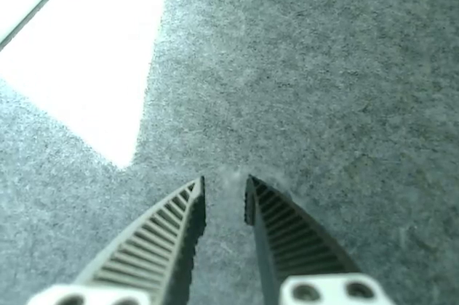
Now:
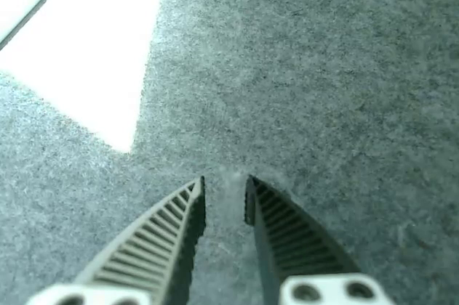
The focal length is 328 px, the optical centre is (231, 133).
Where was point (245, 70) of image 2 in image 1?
[248, 69]
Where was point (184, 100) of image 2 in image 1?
[187, 99]
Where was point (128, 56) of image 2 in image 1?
[131, 54]
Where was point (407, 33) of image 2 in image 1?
[411, 35]
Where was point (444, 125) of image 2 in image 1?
[447, 128]
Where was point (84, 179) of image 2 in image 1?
[86, 176]
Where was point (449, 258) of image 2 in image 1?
[450, 260]
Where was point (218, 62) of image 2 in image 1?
[222, 61]
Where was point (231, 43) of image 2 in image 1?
[235, 42]
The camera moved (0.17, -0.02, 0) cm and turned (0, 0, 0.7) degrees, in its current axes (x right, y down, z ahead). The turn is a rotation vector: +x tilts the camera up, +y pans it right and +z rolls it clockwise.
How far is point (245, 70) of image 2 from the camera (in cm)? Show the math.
In image 1: (248, 69)
Lens distortion: small
With the camera's turn undone = (248, 69) rotated by (0, 0, -0.7) degrees = (247, 69)
Disparity in x = 247 - 245 = 2 px, too small to triangulate
Estimated depth ≈ 21.9 cm
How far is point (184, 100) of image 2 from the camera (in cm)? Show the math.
In image 1: (187, 99)
Lens distortion: small
With the camera's turn undone = (187, 99) rotated by (0, 0, -0.7) degrees = (187, 100)
Disparity in x = 187 - 184 = 3 px, too small to triangulate
Estimated depth ≈ 21.2 cm
